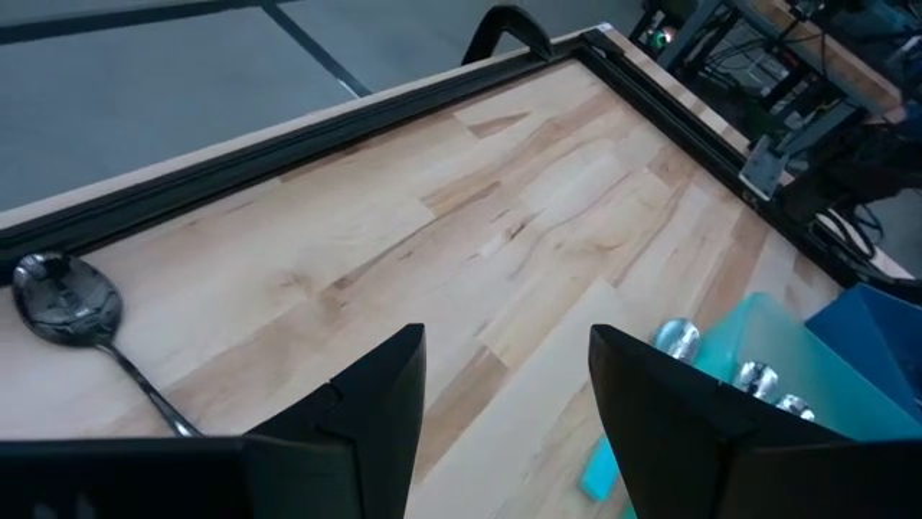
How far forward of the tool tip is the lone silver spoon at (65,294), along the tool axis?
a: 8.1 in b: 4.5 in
b
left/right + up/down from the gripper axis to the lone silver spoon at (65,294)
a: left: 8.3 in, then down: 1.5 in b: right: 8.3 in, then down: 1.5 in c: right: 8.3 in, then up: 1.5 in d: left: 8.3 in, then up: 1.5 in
a
